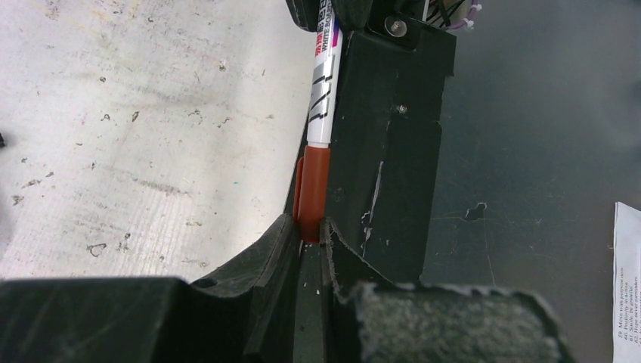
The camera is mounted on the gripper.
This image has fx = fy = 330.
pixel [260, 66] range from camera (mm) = 346
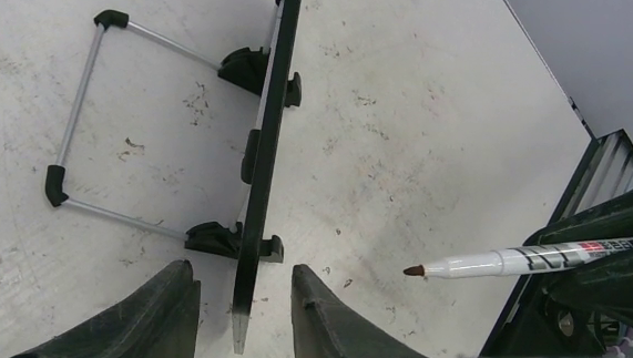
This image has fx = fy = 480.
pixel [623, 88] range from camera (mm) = 776
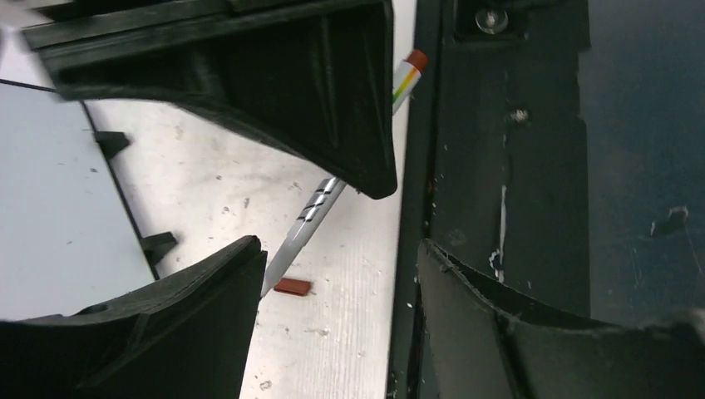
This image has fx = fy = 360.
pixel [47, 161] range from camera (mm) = 338
